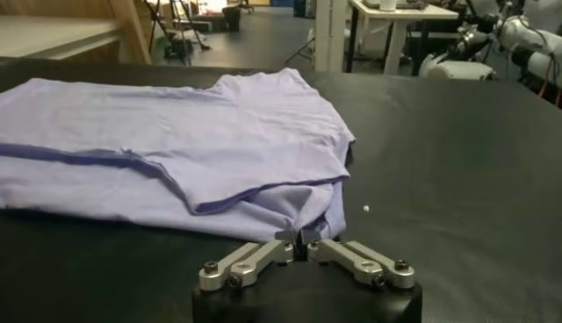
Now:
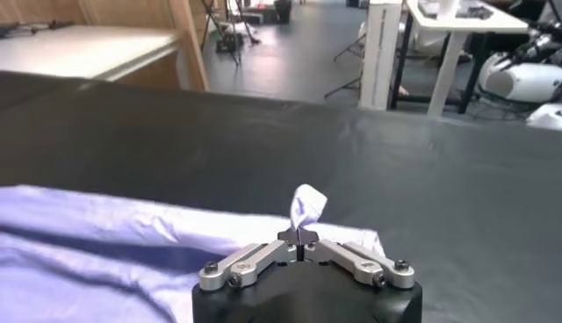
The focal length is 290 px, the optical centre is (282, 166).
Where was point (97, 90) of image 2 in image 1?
[19, 66]
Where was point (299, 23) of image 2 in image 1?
[249, 31]
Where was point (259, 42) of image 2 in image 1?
[209, 48]
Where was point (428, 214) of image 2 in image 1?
[395, 147]
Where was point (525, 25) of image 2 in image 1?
[456, 14]
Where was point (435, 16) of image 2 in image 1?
[378, 7]
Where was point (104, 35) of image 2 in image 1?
[28, 23]
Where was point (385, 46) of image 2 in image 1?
[335, 35]
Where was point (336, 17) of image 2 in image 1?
[285, 26]
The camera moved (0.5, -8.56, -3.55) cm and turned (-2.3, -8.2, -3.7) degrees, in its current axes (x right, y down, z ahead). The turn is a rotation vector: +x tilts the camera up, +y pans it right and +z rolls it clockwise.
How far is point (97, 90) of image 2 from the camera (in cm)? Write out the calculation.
Same point in image 1: (19, 66)
Lens distortion: small
With the camera's turn undone = (19, 66) rotated by (2.3, 8.2, 3.7) degrees = (90, 50)
Parallax in y = 50 - 90 = -40 px
Pixels from centre = 50 - 166 = -116 px
Depth = (focal length * move down - pixels from centre * move ahead) / parallax = (290 * (-8.56) - (-116) * (-3.55)) / (-40) = (-2482.4 - 411.8) / (-40) = -2894.2 / (-40) = 72.4 cm
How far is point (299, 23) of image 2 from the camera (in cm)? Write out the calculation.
Same point in image 1: (249, 31)
Lens distortion: small
With the camera's turn undone = (249, 31) rotated by (2.3, 8.2, 3.7) degrees = (300, 17)
Parallax in y = 17 - 23 = -6 px, too small to triangulate
Depth: about 463.9 cm
